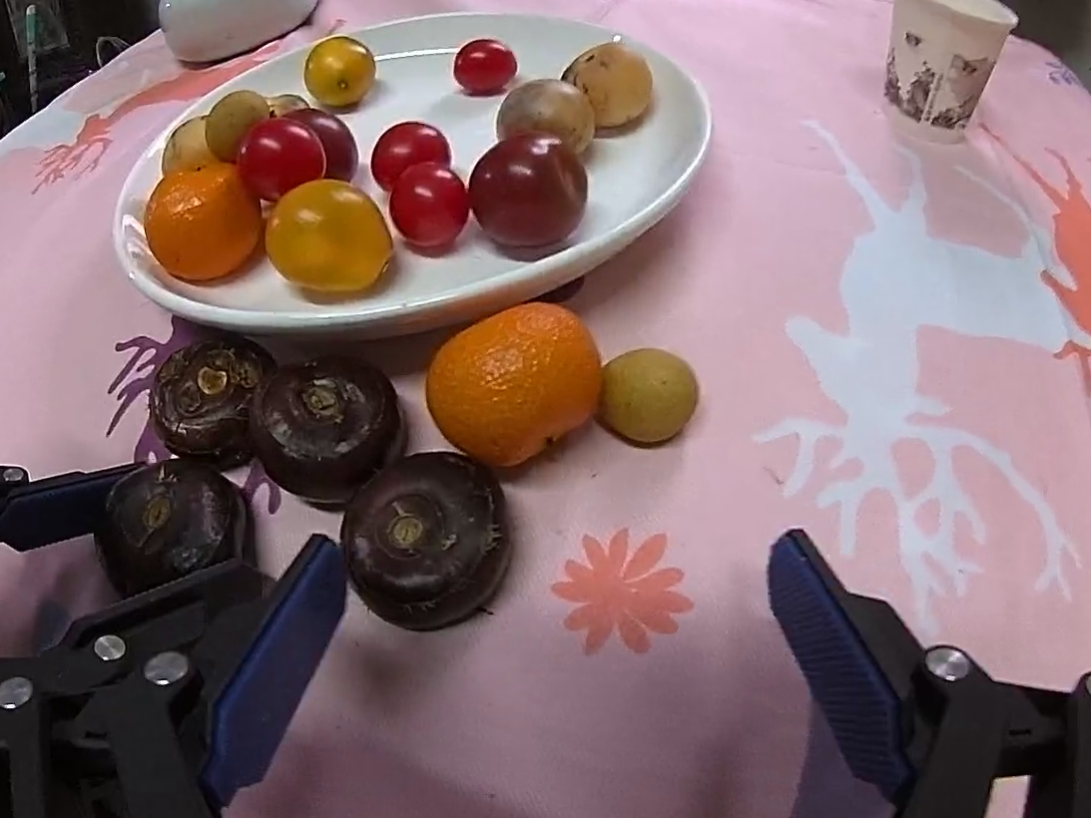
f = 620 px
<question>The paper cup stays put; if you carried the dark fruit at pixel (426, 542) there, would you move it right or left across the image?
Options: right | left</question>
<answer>right</answer>
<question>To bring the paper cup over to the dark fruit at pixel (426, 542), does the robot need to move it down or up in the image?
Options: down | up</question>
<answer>down</answer>
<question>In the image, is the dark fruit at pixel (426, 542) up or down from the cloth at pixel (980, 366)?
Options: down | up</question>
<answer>down</answer>
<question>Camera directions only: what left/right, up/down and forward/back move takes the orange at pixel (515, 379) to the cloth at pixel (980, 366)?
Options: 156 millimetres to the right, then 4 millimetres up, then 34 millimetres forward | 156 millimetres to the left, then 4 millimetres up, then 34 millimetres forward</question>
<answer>156 millimetres to the right, then 4 millimetres up, then 34 millimetres forward</answer>
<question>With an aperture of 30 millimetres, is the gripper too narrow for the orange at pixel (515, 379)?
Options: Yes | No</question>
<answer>Yes</answer>
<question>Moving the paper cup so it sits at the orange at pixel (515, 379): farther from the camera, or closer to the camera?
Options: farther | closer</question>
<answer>closer</answer>
